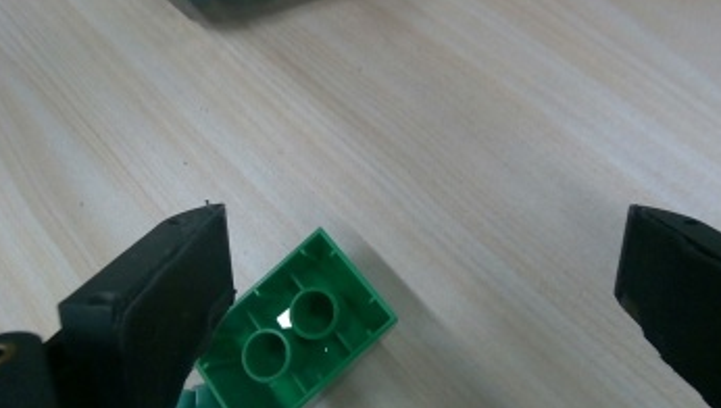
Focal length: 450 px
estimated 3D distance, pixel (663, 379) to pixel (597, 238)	0.041 m
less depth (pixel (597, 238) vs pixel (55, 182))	pixel (597, 238)
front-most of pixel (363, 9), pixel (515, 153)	pixel (515, 153)
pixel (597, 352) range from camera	0.122 m
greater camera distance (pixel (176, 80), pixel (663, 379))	pixel (176, 80)
